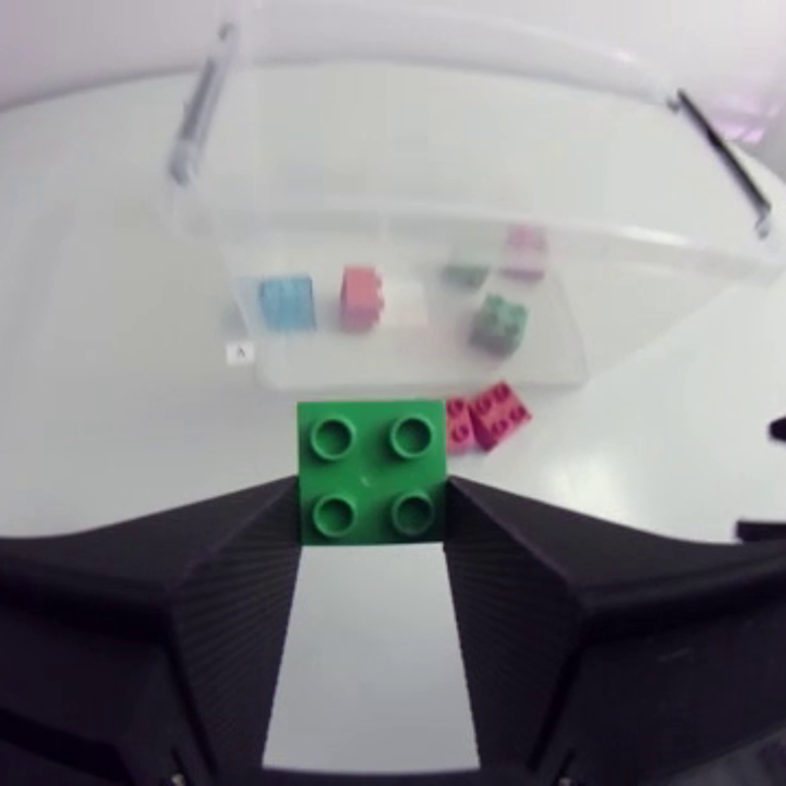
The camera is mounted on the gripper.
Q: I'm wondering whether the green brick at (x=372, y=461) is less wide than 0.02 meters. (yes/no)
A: no
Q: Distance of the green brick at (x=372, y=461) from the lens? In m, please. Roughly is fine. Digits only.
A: 0.10
